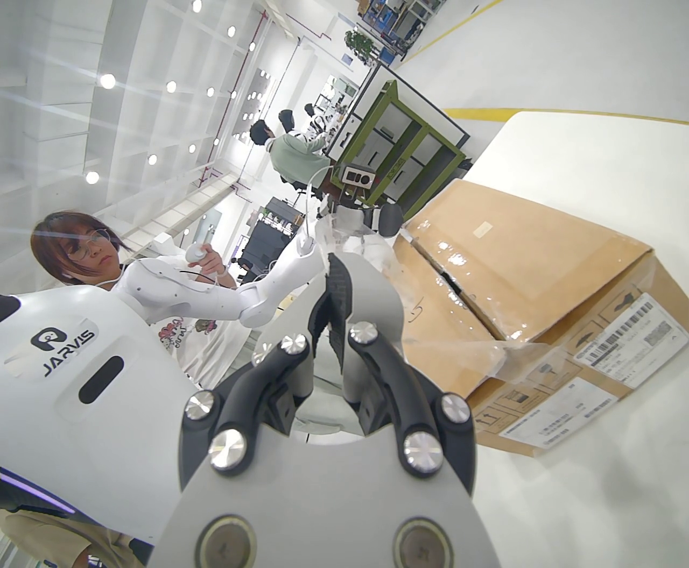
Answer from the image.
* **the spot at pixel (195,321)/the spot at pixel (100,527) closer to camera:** the spot at pixel (100,527)
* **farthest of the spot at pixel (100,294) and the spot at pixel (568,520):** the spot at pixel (100,294)
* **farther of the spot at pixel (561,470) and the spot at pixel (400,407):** the spot at pixel (561,470)
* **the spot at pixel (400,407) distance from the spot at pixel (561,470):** 36.8 cm
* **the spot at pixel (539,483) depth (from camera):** 28.0 cm
